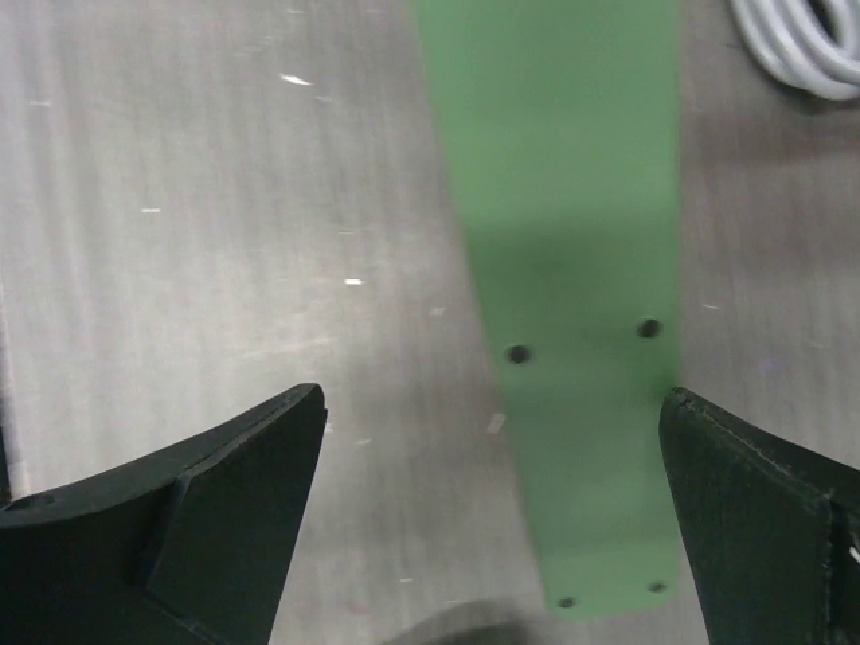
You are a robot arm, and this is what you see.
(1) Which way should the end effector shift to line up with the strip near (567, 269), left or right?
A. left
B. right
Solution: B. right
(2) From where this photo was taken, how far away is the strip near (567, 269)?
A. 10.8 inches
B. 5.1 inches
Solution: B. 5.1 inches
